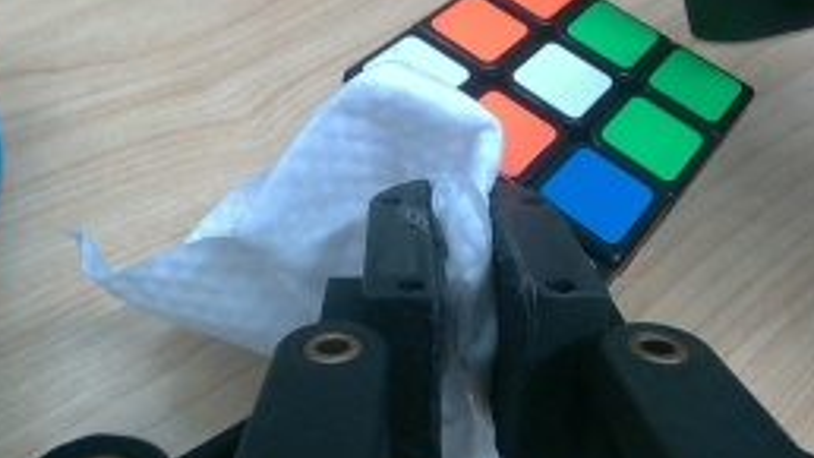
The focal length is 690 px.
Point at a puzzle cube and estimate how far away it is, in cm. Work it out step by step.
Position in the image: (575, 102)
Endpoints: (448, 4), (687, 185)
Size in pixels = √((687 − 448)² + (185 − 4)²) = 300 px
Real size ≈ 5.5 cm
Distance from the camera = focal length × real size ÷ size in pixels = 690 × 5.5 ÷ 300 = 12.7 cm
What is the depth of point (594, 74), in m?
0.131
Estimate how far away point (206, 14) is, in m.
0.204
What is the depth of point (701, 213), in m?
0.184
